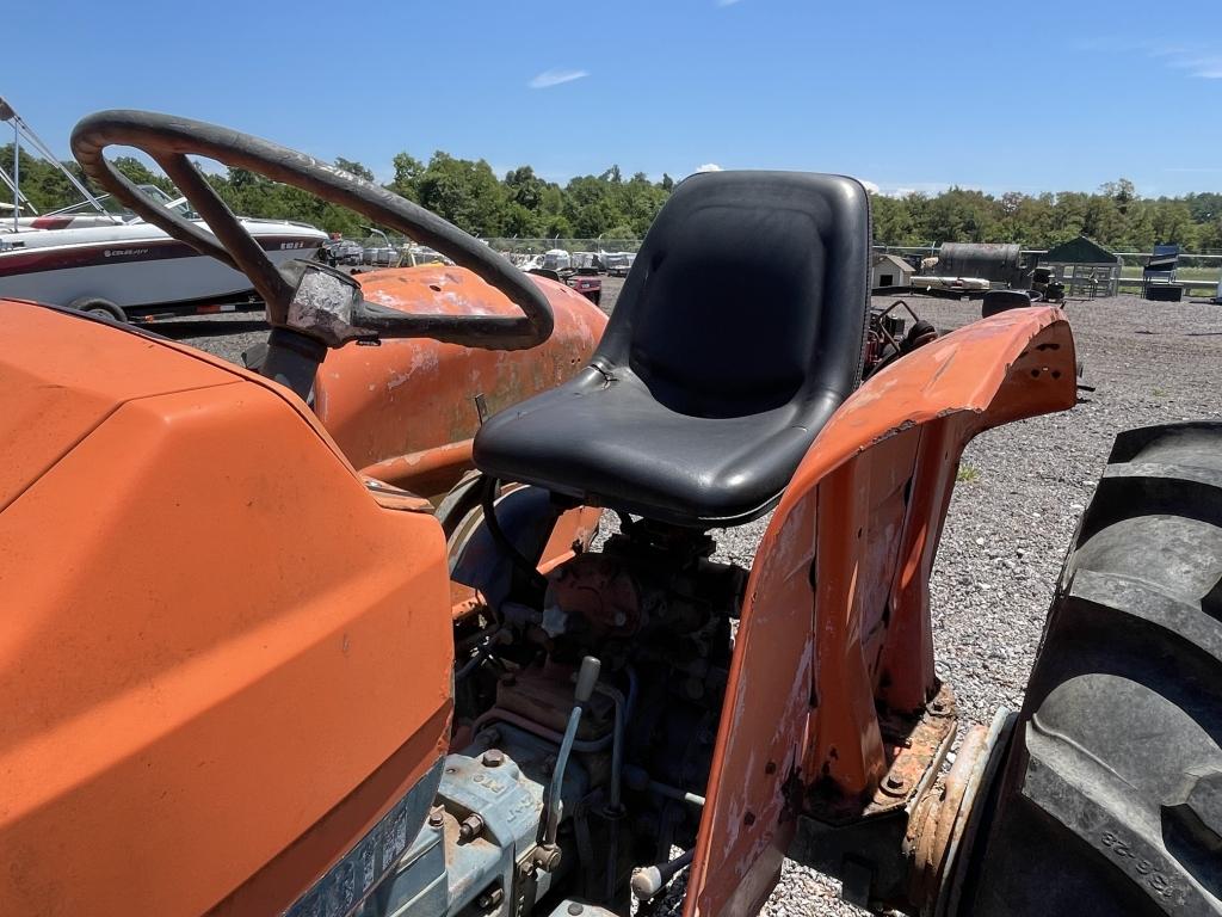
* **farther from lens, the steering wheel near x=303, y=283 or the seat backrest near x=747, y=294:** seat backrest
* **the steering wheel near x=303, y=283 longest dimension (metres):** 0.456
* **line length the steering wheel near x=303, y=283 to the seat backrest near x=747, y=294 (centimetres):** 58.1
